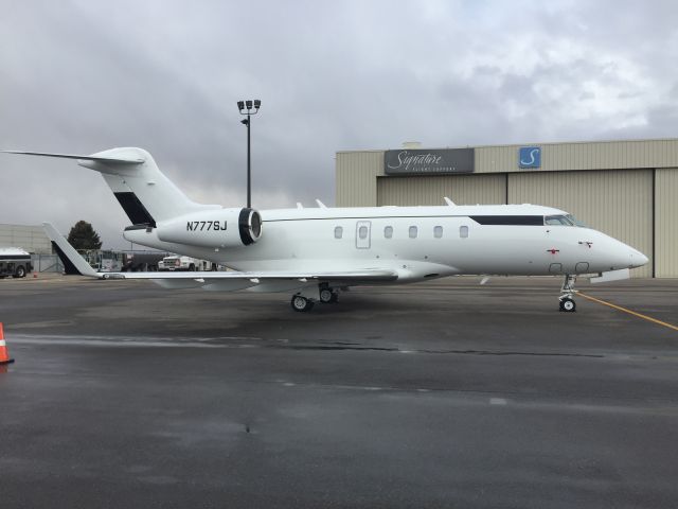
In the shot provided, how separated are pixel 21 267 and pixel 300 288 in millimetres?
35627

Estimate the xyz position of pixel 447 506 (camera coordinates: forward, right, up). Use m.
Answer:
(3.35, 0.72, -1.66)

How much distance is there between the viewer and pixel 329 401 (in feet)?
18.9

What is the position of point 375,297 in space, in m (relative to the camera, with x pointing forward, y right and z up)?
(19.16, 1.38, -1.62)

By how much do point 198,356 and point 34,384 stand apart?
7.85 ft

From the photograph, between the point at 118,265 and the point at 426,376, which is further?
the point at 118,265

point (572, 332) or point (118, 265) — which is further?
point (118, 265)

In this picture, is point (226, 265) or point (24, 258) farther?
point (24, 258)

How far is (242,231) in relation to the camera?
49.8 feet

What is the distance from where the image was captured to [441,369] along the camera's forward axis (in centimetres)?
728

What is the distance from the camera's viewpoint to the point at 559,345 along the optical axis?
927 cm

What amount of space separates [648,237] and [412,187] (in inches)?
663

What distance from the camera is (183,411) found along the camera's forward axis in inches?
213

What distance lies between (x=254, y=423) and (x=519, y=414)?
2.71 metres

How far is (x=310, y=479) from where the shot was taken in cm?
376

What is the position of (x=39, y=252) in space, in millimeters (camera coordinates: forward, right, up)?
(64375, -37936, 201)

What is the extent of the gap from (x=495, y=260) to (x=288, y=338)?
698 centimetres

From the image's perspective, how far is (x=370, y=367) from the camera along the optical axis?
7434mm

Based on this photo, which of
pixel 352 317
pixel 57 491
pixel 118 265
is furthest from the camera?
pixel 118 265

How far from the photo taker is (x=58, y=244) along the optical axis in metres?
10.1

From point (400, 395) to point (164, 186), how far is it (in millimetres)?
12813

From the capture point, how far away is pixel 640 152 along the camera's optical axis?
1385 inches

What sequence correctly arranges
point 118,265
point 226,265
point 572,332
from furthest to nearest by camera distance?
1. point 118,265
2. point 226,265
3. point 572,332
